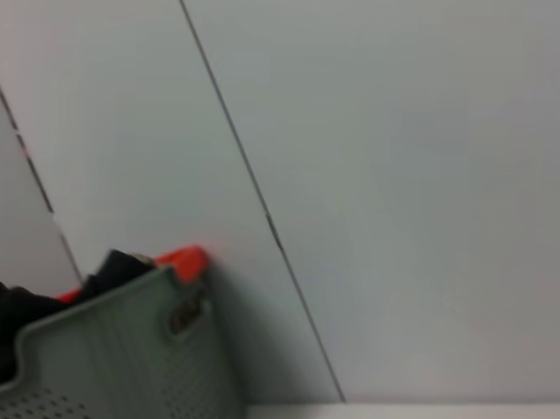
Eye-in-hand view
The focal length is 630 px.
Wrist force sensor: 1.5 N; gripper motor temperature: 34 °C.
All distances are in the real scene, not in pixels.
### Can you measure the spot at pixel column 193, row 39 to the spot at pixel column 485, row 49? Tell me briefly.
It's about 0.286 m.

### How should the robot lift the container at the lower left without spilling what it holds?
Keep it level and lift slowly.

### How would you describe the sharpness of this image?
Soft and somewhat blurry.

### Estimate how far from the lens the storage box located at column 91, row 381 is. Tell me briefly.
About 0.485 m from the camera.

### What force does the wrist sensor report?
The wrist sensor reports a force of 1.5 N.

### How far is the storage box located at column 91, row 381 located from the spot at pixel column 40, row 8? Tell me briefly.
Straight line: 0.471 m.

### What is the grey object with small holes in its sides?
A plastic basket.

